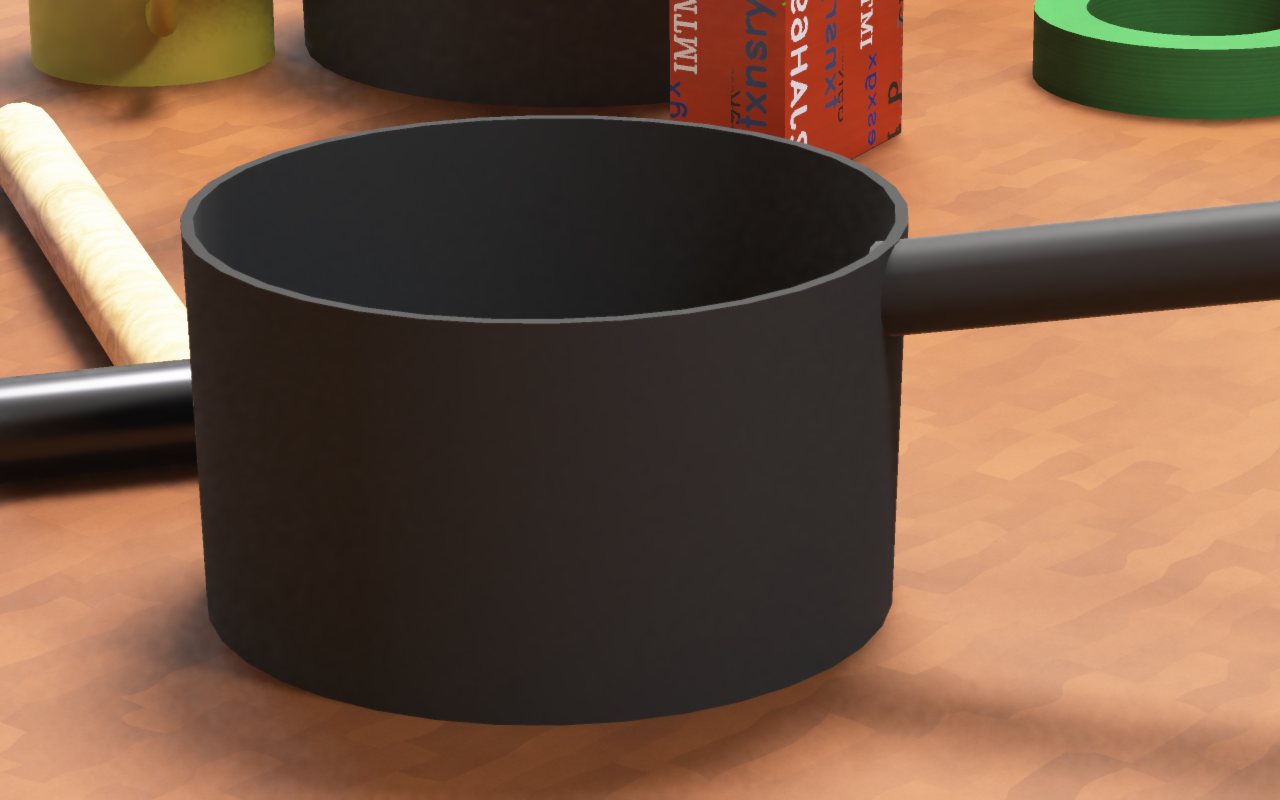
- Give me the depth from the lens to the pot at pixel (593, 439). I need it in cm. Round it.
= 93
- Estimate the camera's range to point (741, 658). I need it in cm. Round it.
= 97
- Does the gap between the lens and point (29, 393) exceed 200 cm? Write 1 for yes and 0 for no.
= 0
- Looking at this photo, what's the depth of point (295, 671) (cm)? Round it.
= 98
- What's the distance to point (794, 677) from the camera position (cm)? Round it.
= 98
